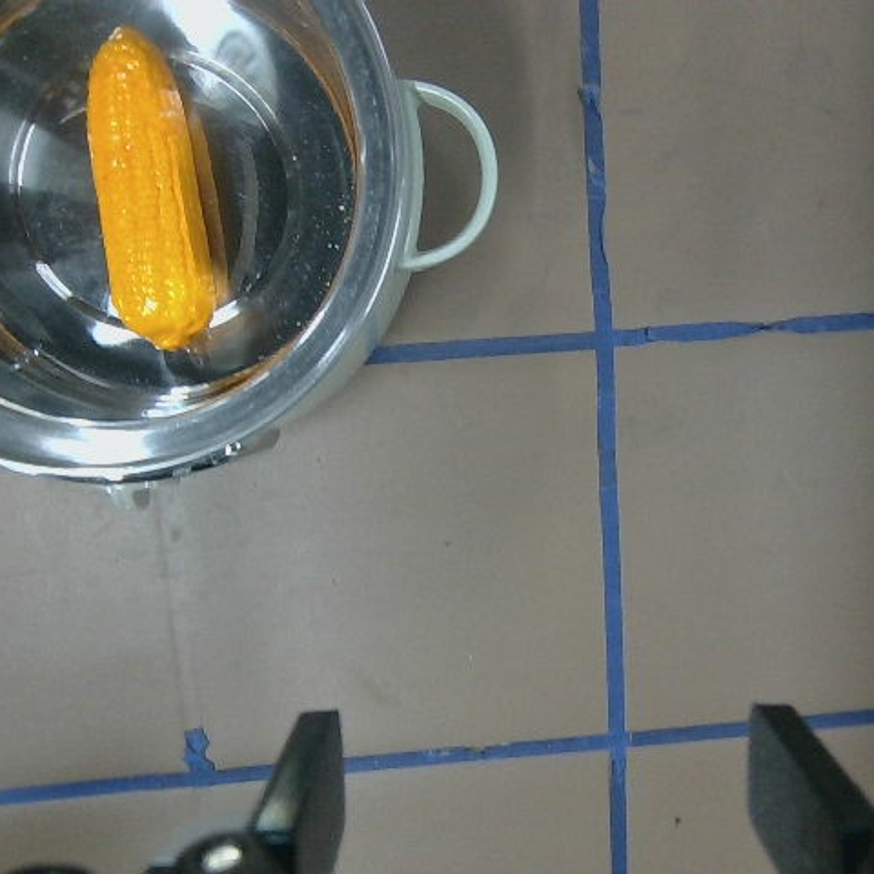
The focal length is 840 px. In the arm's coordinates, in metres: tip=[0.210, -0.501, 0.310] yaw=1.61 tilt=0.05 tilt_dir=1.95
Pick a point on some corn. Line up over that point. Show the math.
Corn: pixel (161, 277)
Spot straight below the gripper: (474, 499)
Gap right in the picture ≈ -0.137 m
Gap up in the picture ≈ 0.113 m
Picture right, in the arm's axes = (cos(yaw), sin(yaw)) = (cos(1.61), sin(1.61)) = (-0.039, 0.999)
Picture up, in the arm's axes = (-sin(yaw), cos(yaw)) = (-0.999, -0.039)
Move = gap right * picture right + gap up * picture up = -0.137 * (-0.039, 0.999) + 0.113 * (-0.999, -0.039) = (-0.108, -0.141) m
New position = tip + move = (0.210, -0.501) + (-0.108, -0.141) = (0.102, -0.642) m
Distance to move = sqrt((-0.108)^2 + (-0.141)^2) = 0.178 m
Lined up already (within 0.02 m)? 0.178 >= 0.02, so no
